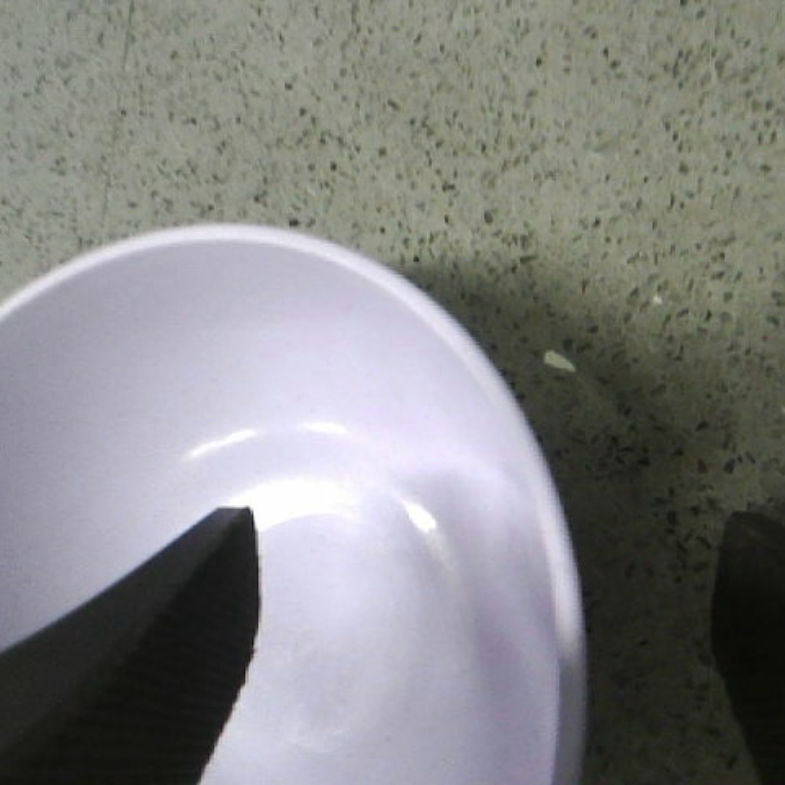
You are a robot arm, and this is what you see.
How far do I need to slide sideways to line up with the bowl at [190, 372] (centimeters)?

6.1 cm to the left.

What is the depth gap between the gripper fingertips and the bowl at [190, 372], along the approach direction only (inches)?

2.0 in.

